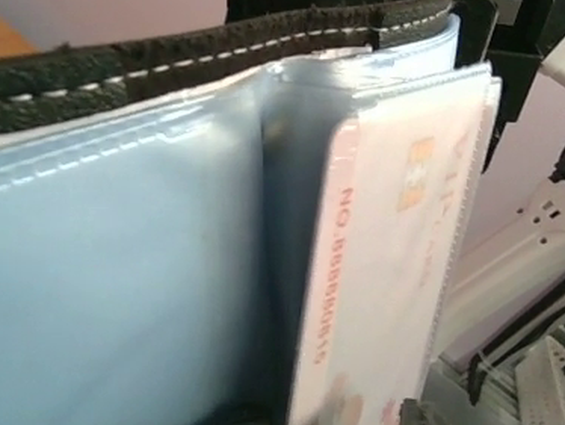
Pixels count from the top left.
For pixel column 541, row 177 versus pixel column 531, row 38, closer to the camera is pixel column 531, row 38.
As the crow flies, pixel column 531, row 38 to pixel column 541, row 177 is 61.2 cm.
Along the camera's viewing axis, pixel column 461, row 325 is 47.7 cm out.
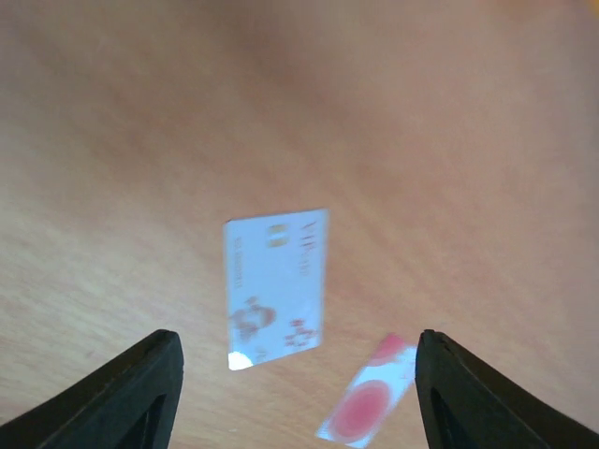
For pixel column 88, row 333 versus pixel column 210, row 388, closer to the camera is pixel column 88, row 333.
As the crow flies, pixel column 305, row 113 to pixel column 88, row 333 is 13.6 cm.
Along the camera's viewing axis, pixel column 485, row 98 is 21.8 cm out.
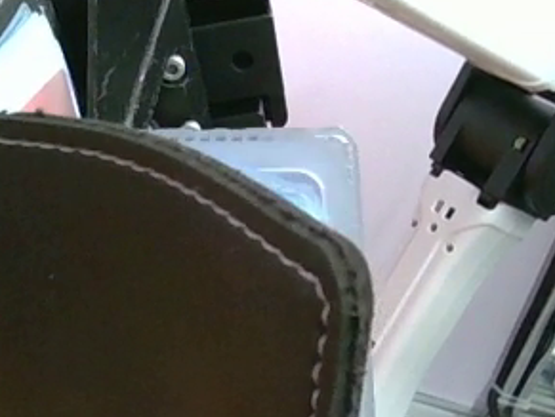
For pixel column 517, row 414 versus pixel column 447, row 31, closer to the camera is pixel column 447, row 31.
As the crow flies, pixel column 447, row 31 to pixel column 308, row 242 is 32.7 cm.
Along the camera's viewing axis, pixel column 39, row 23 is 14.7 cm out.
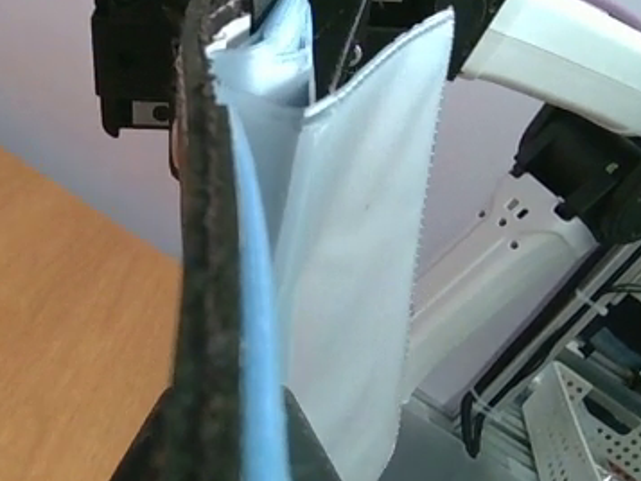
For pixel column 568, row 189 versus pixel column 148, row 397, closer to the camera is pixel column 568, row 189.
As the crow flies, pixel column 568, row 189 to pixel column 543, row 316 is 40.2 cm.
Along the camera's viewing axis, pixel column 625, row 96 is 42.2 cm out.
